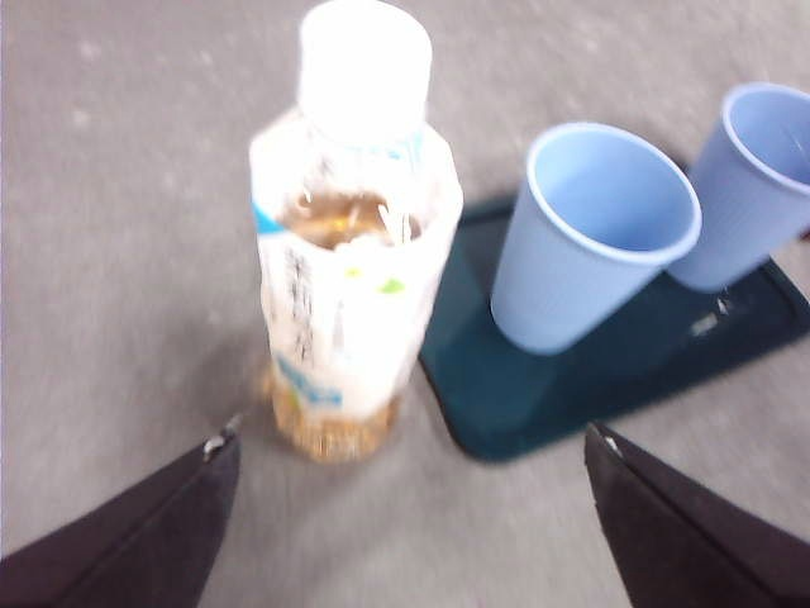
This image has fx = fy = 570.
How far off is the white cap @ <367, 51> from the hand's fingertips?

3.6 inches

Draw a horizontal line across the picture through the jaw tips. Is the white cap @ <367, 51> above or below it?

Above

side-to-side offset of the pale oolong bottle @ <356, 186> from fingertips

Left 0.6 inches

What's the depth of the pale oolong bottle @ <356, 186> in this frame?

6.0 inches

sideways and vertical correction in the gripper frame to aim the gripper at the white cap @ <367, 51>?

Left 0.5 inches, then up 3.1 inches

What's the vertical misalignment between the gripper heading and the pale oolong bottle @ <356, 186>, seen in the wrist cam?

Up 1.9 inches

